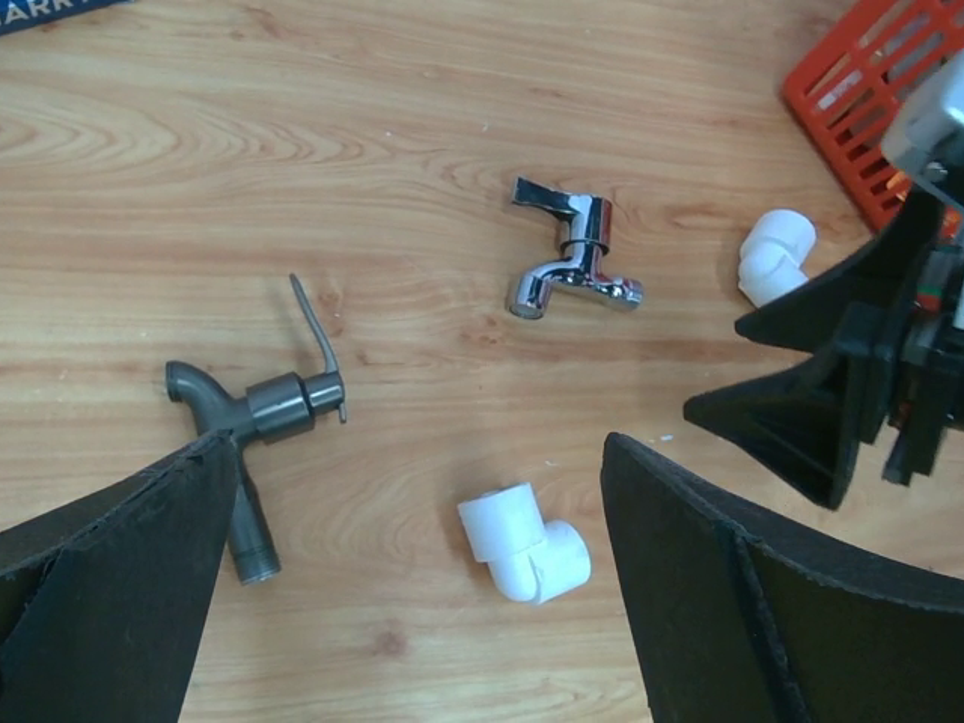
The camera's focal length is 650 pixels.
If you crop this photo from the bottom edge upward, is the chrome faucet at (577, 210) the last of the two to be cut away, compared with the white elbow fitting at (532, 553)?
yes

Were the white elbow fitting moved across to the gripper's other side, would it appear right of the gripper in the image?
no

